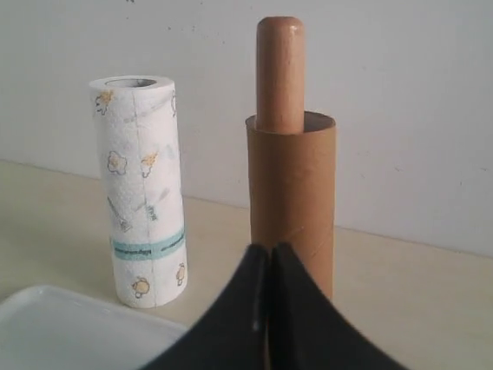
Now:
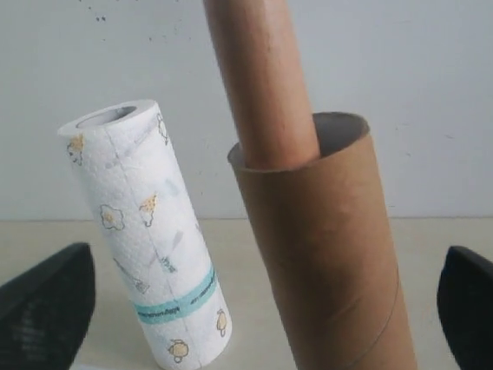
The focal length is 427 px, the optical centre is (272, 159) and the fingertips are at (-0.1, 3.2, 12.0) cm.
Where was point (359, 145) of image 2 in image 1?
[327, 131]
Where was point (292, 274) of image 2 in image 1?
[270, 199]
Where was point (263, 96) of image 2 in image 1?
[279, 88]
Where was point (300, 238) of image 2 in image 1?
[280, 178]
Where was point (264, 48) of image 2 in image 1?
[286, 61]
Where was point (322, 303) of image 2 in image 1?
[284, 223]
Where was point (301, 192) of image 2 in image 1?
[287, 149]
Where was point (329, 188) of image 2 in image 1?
[304, 151]
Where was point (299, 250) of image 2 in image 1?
[278, 185]
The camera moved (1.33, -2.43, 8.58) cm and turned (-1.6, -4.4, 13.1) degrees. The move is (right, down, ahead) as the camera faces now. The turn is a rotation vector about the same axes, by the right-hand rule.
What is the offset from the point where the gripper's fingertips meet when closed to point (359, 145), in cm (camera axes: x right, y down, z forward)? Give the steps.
Match in image 1: (327, 131)
Lens distortion: small
With the camera's turn undone = (327, 131) rotated by (1.6, 4.4, -13.1) degrees = (351, 103)
Disparity in y = 103 - 145 = -42 px
Pixels from centre = 103 - 159 = -56 px
Depth = (focal length × move down - pixels from centre × move ahead) / disparity = (427 × (-2.43) - (-56) × 8.58) / (-42) = (-1037.61 - (-480.48)) / (-42) = -557.13 / (-42) = 13.3 cm
Right of the camera = (x - centre x) × depth / focal length = (359 - 272) × 13.3 / 427 = 2.7 cm
Down from the camera = (y - centre y) × depth / focal length = (145 - 159) × 13.3 / 427 = -0.4 cm
Offset = (right, down, depth) - fingertips = (2.7, -0.4, 13.3) - (-0.1, 3.2, 12.0) = (2.8, -3.6, 1.3) cm
Is that point where the fingertips would close? no
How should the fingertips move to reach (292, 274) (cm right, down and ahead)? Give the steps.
Match in image 1: (270, 199)
Lens distortion: small
With the camera's turn undone = (270, 199) rotated by (1.6, 4.4, -13.1) degrees = (310, 183)
Disparity in y = 183 - 274 = -91 px
Pixels from centre = 183 - 159 = 24 px
Depth = (focal length × move down - pixels from centre × move ahead) / disparity = (427 × (-2.43) - 24 × 8.58) / (-91) = (-1037.61 - 205.92) / (-91) = -1243.53 / (-91) = 13.7 cm
Right of the camera = (x - centre x) × depth / focal length = (292 - 272) × 13.7 / 427 = 0.6 cm
Down from the camera = (y - centre y) × depth / focal length = (274 - 159) × 13.7 / 427 = 3.7 cm
Offset = (right, down, depth) - fingertips = (0.6, 3.7, 13.7) - (-0.1, 3.2, 12.0) = (0.7, 0.5, 1.7) cm
Is that point where the fingertips would close? maybe
